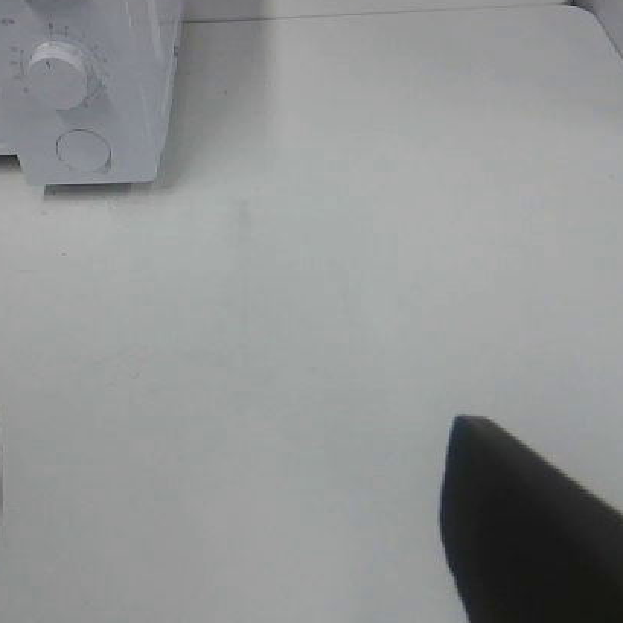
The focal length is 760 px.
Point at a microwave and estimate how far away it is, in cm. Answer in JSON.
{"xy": [35, 49], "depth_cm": 44.5}
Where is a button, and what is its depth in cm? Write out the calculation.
Pixel: (83, 150)
Endpoints: (58, 151), (110, 151)
Span in pixels = 110 − 58 = 52 px
Actual span ≈ 3.4 cm
Depth = focal length × actual span ÷ span in pixels = 760 × 3.4 ÷ 52 = 49.7 cm
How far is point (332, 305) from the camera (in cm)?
45.5
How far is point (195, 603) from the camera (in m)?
0.343
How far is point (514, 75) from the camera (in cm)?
60.3
